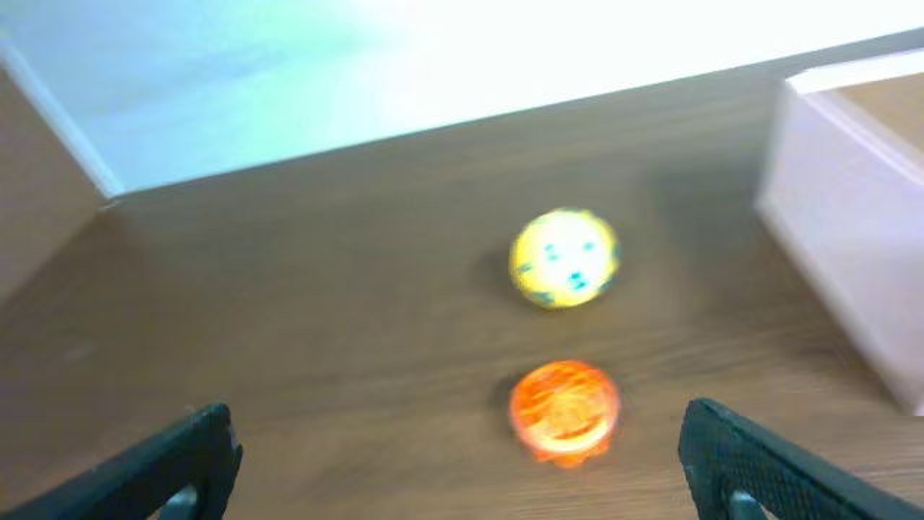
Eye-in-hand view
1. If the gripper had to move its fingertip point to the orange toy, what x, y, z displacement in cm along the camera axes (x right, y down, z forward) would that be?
(5.5, 3.8, 14.9)
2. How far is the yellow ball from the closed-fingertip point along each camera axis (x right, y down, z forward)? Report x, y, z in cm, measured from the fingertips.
(6.4, -3.8, 19.4)
